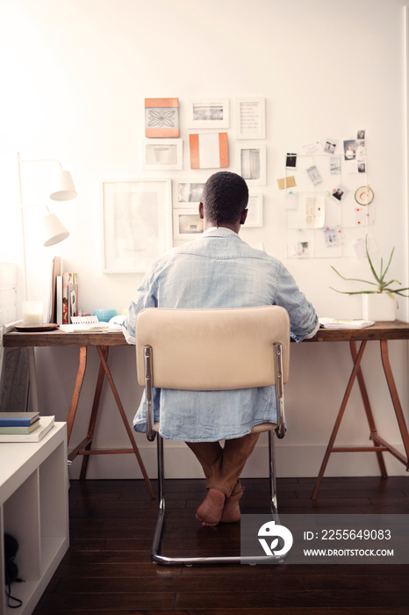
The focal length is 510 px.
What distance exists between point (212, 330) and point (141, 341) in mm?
233

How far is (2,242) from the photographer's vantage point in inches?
105

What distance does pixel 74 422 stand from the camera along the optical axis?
8.78 feet

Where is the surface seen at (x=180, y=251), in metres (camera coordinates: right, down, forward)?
(-0.08, -0.19, 1.74)

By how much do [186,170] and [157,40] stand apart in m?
0.66

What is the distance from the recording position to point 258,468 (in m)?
2.64

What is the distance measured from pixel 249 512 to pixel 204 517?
14.2 inches

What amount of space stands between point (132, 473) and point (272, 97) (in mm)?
2057

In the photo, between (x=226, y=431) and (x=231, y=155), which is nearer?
(x=226, y=431)

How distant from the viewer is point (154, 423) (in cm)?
177

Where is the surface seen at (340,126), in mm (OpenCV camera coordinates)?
(697, -925, 2613)

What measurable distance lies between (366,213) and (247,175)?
0.64 meters

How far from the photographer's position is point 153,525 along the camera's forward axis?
2.09m

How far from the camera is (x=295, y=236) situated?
8.66 feet

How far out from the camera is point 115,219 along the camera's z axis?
8.68ft

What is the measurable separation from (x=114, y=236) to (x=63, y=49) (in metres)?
0.98

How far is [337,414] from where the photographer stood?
267 centimetres

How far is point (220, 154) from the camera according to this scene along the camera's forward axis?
2617 mm

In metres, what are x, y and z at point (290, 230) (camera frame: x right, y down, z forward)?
(0.45, -0.40, 2.64)

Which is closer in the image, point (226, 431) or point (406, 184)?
point (226, 431)

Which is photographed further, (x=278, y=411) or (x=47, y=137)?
(x=47, y=137)
